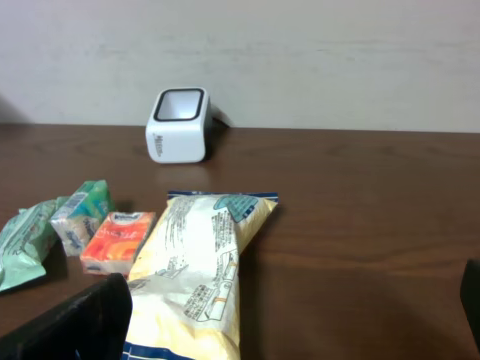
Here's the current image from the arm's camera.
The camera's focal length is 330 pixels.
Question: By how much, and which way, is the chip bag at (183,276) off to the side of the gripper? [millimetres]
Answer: 85 mm to the left

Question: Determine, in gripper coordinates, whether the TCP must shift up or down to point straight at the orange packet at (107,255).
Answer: Down

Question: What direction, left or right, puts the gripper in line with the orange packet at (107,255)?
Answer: Left

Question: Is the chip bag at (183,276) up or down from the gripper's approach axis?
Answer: Down

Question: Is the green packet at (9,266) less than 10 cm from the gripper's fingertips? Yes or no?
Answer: No

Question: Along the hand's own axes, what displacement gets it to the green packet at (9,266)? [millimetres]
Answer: 254 mm to the left, 122 mm down, 158 mm forward

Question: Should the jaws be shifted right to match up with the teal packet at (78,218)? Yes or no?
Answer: No

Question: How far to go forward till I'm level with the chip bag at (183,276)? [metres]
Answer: 0.133 m

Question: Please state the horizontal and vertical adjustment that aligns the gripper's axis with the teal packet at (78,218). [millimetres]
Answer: 212 mm to the left, 99 mm down

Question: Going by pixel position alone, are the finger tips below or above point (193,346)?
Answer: Above

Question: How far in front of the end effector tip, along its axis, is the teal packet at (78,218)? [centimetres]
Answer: 20.4 cm

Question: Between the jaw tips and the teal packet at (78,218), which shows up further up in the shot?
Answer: The teal packet at (78,218)

